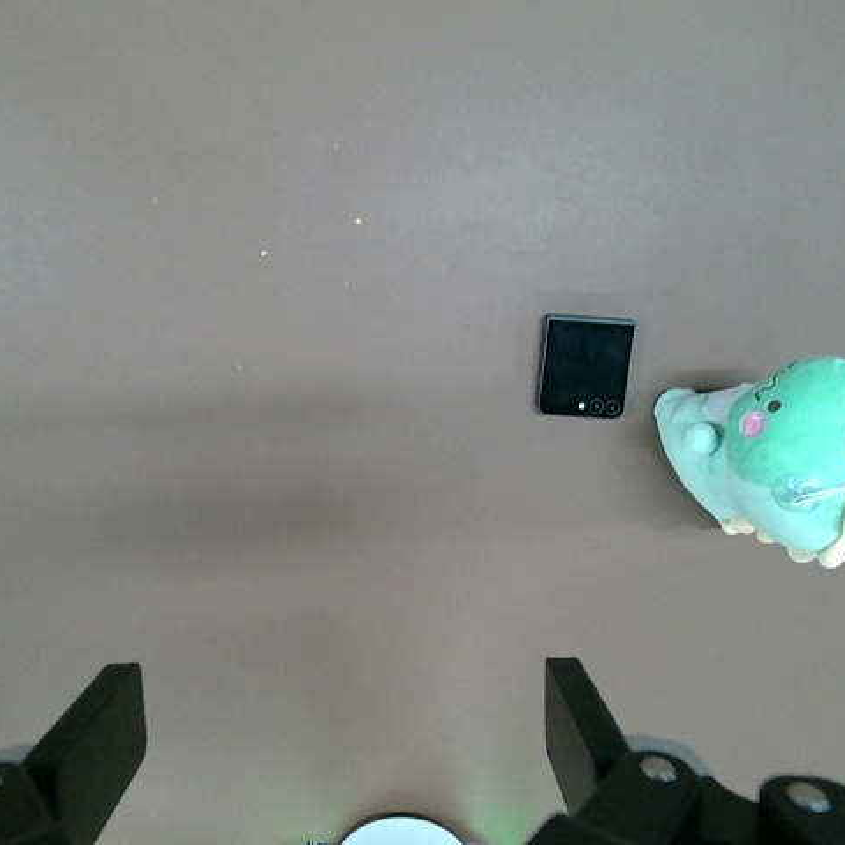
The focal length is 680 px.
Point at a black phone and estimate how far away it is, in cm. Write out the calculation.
Position in the image: (587, 351)
Edge pixels: (582, 416), (589, 318)
Size in pixels = √((589 − 582)² + (416 − 318)²) = 98 px
Real size ≈ 8.1 cm
Depth = focal length × real size / size in pixels = 680 × 8.1 / 98 = 56.2 cm
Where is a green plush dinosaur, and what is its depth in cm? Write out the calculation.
Position in the image: (798, 458)
Edge pixels: (771, 377), (814, 559)
Size in pixels = √((814 − 771)² + (559 − 377)²) = 187 px
Real size ≈ 12.1 cm
Depth = focal length × real size / size in pixels = 680 × 12.1 / 187 = 44.0 cm
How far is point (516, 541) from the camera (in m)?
0.607
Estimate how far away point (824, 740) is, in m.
0.635
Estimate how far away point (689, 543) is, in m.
0.601
